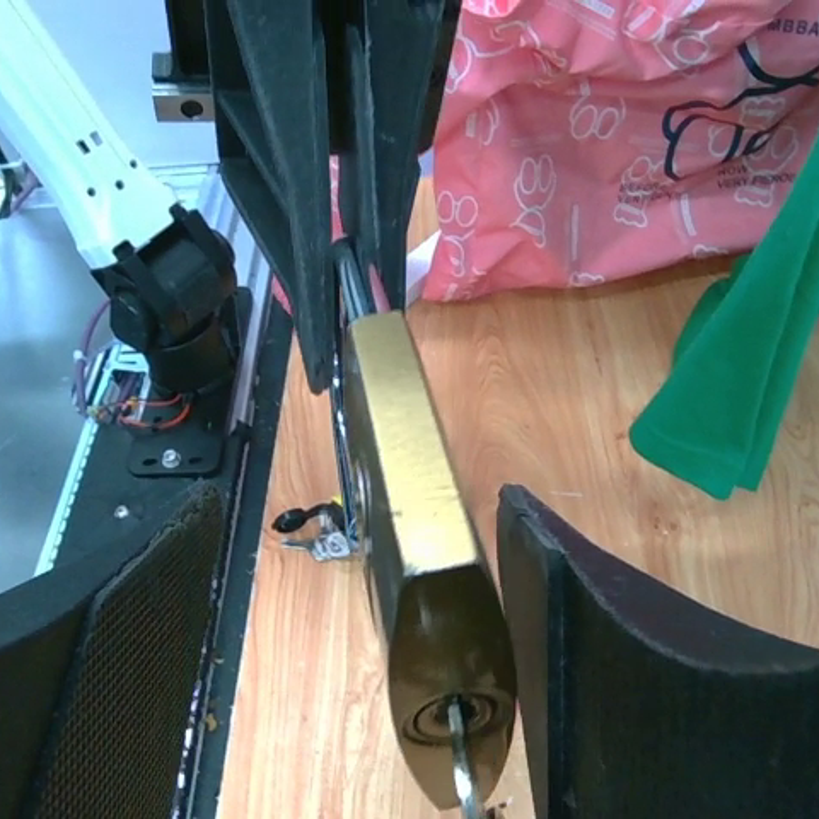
What distance lies between the key near (x=461, y=758) and the tips of the gripper? Give it in cm. A rough figure will do. -> about 6 centimeters
